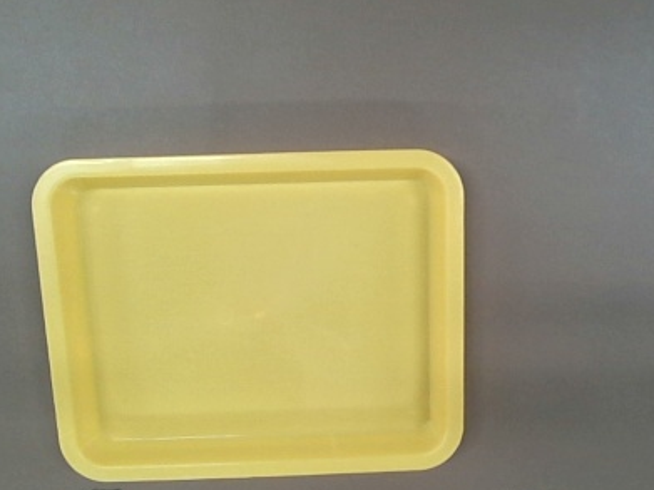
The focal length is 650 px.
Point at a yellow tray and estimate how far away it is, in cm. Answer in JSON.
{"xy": [253, 311], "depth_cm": 54.2}
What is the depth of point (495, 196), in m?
0.532
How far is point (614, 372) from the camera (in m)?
0.561
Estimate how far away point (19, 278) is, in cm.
53.2
